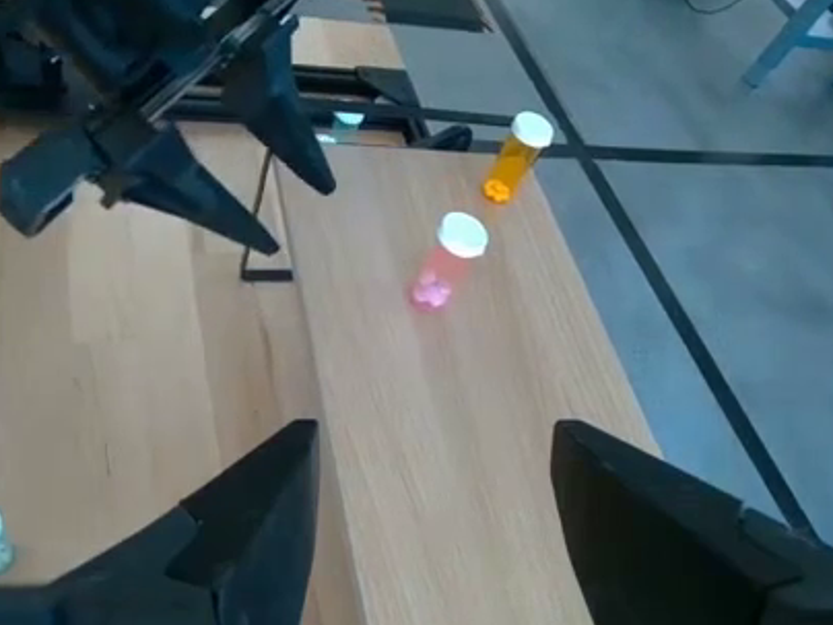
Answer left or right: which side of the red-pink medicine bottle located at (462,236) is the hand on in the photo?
Left
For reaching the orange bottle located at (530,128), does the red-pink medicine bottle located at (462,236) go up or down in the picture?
Up
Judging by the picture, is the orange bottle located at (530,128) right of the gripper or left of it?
Right
